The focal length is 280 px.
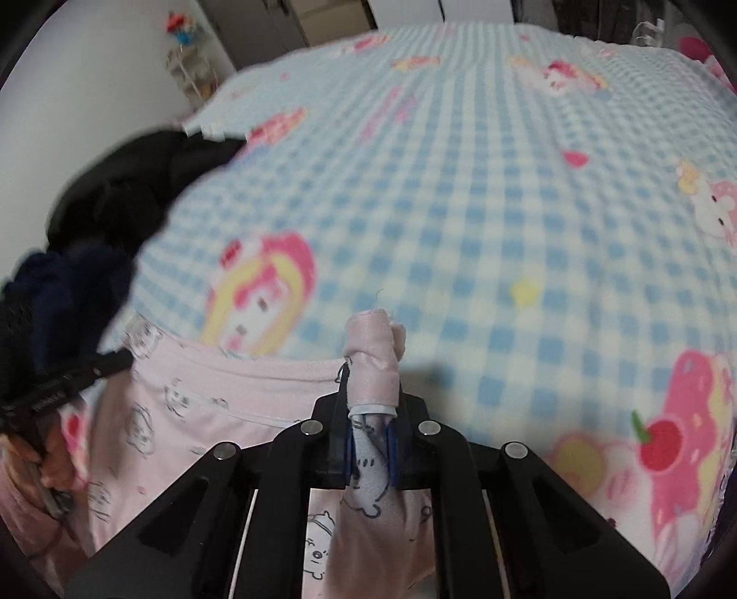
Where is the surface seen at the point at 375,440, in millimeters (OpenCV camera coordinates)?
(3, 43, 81)

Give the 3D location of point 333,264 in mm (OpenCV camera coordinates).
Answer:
(-21, -24, 185)

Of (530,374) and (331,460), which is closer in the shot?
(331,460)

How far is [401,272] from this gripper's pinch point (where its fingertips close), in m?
0.069

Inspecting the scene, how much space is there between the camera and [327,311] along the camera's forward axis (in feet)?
0.545

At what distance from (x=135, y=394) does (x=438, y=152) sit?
1.091ft

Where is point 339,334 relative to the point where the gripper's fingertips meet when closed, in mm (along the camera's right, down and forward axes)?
(-16, -18, 26)

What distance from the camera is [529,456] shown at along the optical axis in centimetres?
6.0

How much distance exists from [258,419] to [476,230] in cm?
17.1

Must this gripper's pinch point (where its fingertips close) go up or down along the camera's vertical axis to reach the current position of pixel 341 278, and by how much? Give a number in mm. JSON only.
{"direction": "up", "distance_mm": 50}

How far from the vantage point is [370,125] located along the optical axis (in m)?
0.294

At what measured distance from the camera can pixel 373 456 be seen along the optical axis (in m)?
0.079

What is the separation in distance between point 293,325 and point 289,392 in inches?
1.62

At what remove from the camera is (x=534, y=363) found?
0.383 feet

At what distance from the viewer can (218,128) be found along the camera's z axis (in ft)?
1.734

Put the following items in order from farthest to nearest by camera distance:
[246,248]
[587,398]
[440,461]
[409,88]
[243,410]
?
[409,88], [246,248], [243,410], [587,398], [440,461]

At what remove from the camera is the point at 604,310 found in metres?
0.115

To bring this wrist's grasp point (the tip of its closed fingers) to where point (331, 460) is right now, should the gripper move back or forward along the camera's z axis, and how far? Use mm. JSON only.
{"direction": "back", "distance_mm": 62}

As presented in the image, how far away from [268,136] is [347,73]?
0.955ft

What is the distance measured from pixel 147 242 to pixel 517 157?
47.3cm

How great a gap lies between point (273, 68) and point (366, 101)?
0.751 meters

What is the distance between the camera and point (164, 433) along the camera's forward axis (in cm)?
14.2

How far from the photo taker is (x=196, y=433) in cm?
13.6

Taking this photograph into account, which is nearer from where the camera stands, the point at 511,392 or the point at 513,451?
the point at 513,451

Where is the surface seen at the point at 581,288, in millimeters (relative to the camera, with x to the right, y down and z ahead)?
(121, -7, 125)

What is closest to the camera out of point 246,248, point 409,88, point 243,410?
point 243,410

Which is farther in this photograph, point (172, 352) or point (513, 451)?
point (172, 352)
